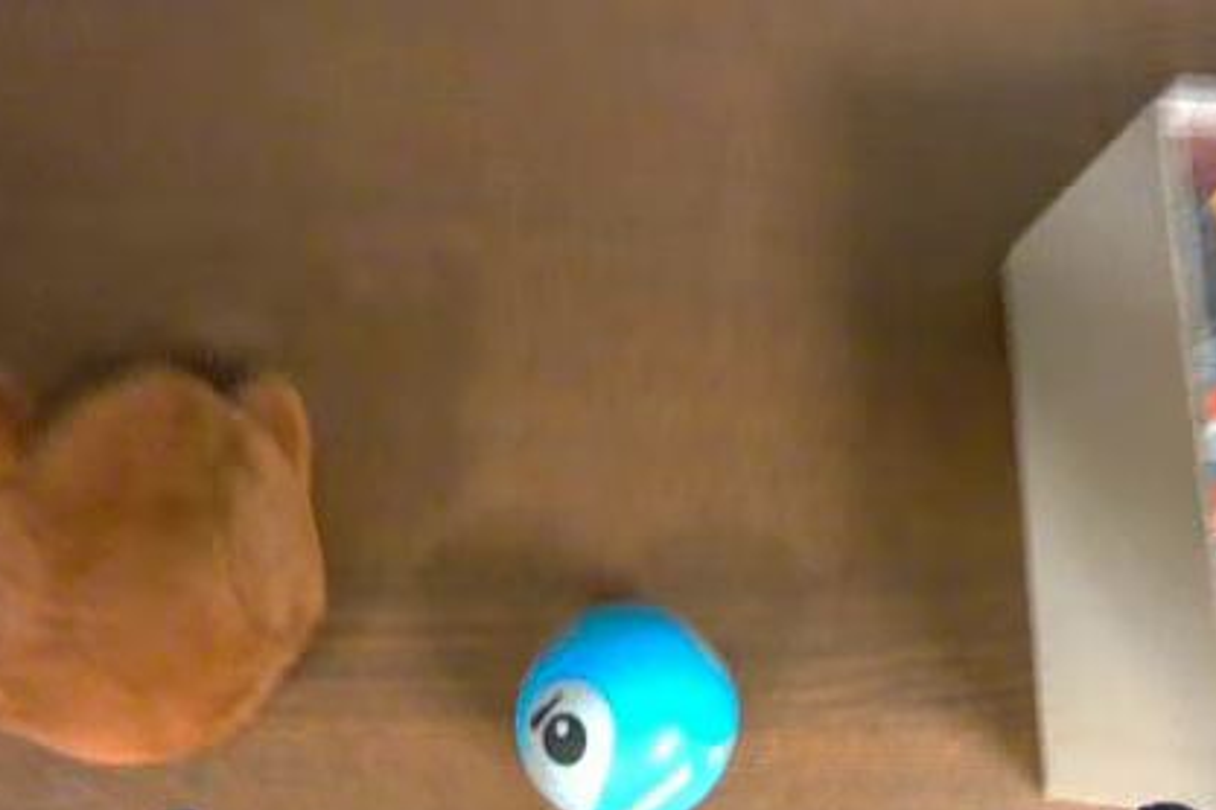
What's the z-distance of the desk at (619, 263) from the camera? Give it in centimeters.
It's 31.5 cm away.
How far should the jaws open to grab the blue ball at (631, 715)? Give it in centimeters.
My estimate is 5.5 cm.
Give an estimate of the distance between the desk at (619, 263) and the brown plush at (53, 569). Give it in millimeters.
Best guess: 189 mm.
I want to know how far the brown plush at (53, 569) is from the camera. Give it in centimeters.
The camera is 19.8 cm from the brown plush at (53, 569).
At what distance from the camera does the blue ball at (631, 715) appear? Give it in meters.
Close to 0.228 m.
